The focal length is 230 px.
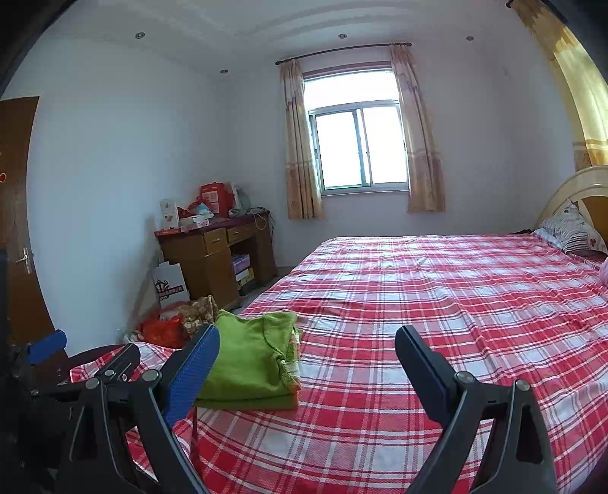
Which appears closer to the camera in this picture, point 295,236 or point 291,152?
point 291,152

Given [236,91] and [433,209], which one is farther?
[236,91]

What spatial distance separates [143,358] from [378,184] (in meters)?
2.43

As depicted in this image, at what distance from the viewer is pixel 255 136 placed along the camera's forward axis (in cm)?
248.3

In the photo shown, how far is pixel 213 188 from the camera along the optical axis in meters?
2.19

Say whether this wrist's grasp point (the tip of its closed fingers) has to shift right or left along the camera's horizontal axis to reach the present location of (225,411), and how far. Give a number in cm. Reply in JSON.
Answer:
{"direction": "left", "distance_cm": 14.0}

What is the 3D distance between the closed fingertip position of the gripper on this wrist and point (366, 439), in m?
0.26

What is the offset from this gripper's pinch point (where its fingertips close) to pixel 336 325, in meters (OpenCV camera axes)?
(0.072, 0.123, 0.433)

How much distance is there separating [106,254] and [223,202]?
133.3 cm

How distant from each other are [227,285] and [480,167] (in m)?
2.72

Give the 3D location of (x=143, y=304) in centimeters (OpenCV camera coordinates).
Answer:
(-138.0, 36.2, 160.1)

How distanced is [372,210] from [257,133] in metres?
1.63

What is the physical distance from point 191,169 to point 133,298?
1.45 meters

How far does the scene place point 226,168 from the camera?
105.40 inches

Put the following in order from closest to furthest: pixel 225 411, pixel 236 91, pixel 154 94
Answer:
pixel 225 411
pixel 154 94
pixel 236 91

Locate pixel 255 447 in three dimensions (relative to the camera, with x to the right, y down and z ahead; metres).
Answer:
(-0.076, 0.275, 0.259)

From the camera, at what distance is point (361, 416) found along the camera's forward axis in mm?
292

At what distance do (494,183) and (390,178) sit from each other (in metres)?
1.18

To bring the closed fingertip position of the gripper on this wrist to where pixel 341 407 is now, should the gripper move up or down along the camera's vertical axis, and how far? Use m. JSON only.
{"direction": "down", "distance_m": 0.196}

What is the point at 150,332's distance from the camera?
1422mm

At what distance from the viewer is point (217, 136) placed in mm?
2493

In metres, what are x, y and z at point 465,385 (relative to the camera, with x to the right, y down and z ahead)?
(0.062, 0.049, 0.066)

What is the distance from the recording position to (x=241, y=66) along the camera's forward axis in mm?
2146

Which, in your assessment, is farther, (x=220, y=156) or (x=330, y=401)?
(x=220, y=156)

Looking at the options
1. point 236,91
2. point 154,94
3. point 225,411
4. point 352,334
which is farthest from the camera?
point 236,91

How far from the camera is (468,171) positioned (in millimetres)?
1825

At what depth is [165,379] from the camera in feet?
0.24
